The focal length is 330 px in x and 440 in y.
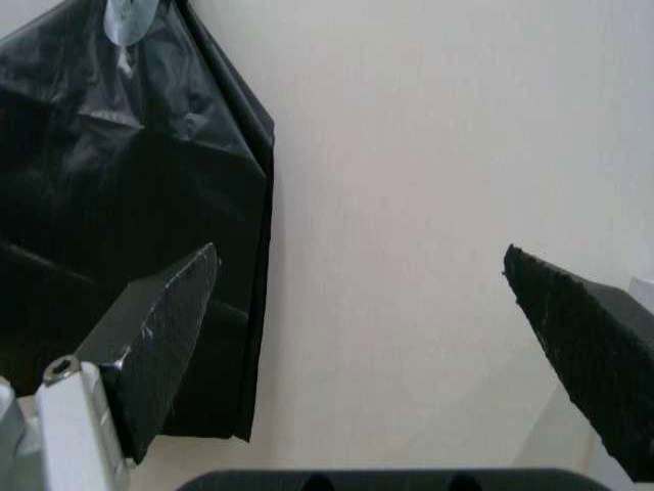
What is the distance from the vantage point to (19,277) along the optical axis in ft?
1.030

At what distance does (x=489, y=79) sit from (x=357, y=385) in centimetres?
24.9

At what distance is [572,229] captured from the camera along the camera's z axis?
0.991 ft

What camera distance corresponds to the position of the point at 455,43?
305 mm

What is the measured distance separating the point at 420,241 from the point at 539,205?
111mm

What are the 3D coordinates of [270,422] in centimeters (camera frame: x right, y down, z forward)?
(-5.3, 13.2, 33.2)

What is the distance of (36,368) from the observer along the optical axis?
1.065ft

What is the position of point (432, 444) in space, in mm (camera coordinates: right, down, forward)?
(106, 143, 319)

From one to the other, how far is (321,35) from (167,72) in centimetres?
14.6

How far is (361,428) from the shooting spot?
1.063ft

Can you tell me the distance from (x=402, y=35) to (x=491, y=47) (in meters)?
0.082

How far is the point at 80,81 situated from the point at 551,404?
19.68 inches

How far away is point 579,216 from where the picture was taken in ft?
0.987

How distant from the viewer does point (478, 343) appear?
0.313 m

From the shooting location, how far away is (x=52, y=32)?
312 millimetres

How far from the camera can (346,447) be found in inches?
12.83

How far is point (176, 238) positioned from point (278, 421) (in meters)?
0.166

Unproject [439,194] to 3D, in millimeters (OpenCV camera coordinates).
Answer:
(110, -37, 311)
